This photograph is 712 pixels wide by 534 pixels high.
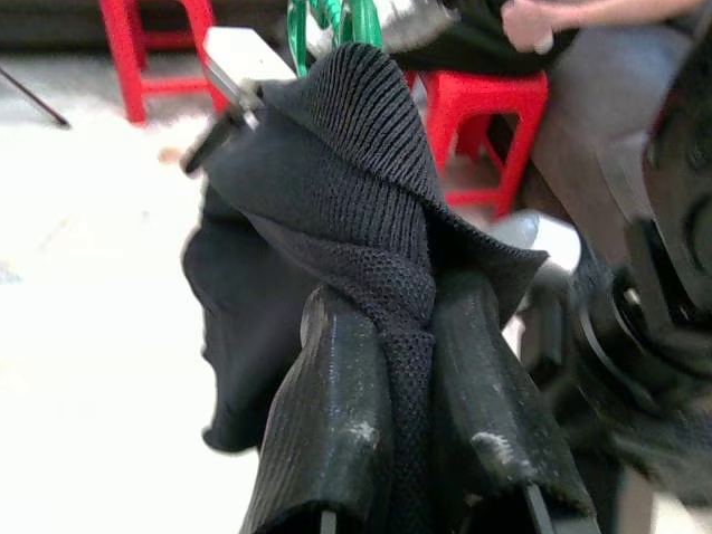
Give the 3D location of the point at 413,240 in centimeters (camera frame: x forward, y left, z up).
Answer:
(7.7, -1.0, 0.4)

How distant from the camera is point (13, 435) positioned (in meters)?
0.876

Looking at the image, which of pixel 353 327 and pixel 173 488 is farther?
pixel 173 488

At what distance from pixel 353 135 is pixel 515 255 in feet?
0.127

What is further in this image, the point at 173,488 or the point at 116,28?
the point at 116,28

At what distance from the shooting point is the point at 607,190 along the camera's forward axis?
0.877 meters

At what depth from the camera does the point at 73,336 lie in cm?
99.7

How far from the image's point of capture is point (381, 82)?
0.078 meters

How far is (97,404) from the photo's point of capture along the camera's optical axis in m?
0.921

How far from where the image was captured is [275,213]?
97 mm

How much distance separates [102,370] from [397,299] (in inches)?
41.95

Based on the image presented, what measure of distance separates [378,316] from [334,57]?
4.6cm

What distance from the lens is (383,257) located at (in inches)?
2.92

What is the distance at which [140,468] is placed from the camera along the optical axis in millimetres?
863

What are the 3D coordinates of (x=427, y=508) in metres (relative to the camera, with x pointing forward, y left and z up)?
(0.062, -0.010, -0.033)

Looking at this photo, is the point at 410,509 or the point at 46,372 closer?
the point at 410,509

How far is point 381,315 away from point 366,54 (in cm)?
4.4
